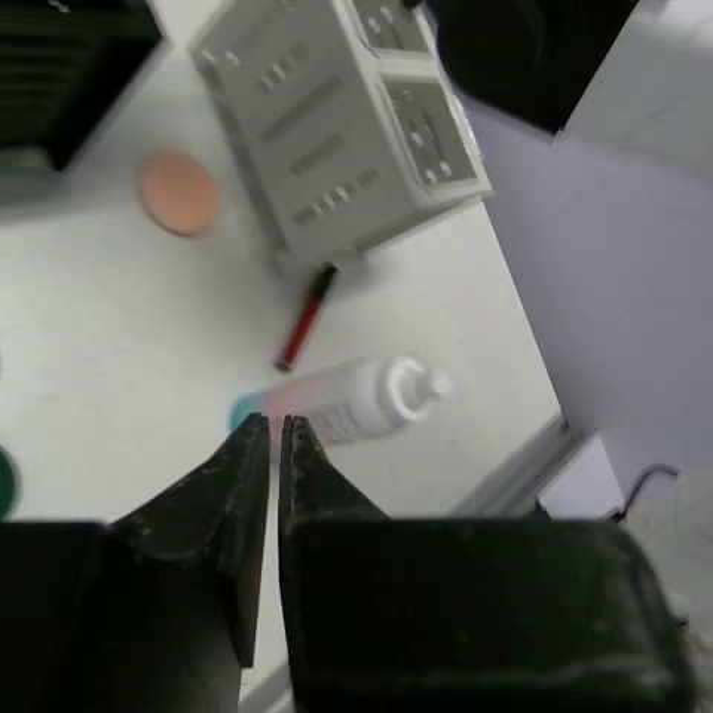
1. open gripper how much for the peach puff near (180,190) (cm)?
Best guess: 6.2 centimeters.
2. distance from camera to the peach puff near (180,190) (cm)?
I'd say 39.5 centimeters.
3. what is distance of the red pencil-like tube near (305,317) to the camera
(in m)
Around 0.441 meters.
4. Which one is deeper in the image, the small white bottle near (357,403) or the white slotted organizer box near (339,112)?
The white slotted organizer box is the more distant one.
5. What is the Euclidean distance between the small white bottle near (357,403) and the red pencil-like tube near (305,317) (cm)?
Roughly 15.3 centimeters.
